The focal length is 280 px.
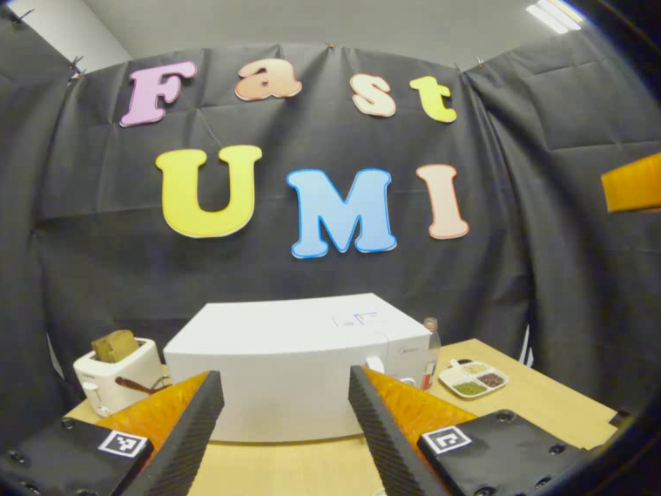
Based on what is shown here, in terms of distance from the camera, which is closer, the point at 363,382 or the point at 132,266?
the point at 363,382

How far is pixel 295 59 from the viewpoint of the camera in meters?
0.94

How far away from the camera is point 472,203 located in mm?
1020

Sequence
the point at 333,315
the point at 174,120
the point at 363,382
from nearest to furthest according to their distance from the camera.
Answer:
the point at 363,382
the point at 333,315
the point at 174,120

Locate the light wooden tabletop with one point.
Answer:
(283,487)

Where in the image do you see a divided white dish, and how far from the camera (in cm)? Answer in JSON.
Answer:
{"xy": [473, 378], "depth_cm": 59.6}

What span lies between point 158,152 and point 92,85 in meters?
0.61

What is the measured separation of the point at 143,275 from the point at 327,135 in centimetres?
81.9

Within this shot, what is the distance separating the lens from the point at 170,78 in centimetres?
79.2

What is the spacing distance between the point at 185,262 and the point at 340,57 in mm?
1178

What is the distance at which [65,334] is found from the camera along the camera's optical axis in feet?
1.89

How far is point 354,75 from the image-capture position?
3.237 feet

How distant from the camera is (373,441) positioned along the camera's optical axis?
0.306 ft

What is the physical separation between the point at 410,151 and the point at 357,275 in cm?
58.0

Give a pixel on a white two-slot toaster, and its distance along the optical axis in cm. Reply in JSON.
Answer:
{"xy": [115, 372], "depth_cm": 38.0}

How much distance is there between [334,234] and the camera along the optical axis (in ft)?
2.91

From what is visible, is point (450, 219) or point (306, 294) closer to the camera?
point (306, 294)

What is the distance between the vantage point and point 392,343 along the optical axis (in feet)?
1.37

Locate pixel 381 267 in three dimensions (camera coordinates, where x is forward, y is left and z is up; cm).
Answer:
(92.7, -17.2, -7.3)

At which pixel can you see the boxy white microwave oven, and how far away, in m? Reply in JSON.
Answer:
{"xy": [283, 365], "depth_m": 0.394}

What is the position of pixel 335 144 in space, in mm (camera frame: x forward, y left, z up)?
(930, -29, 416)
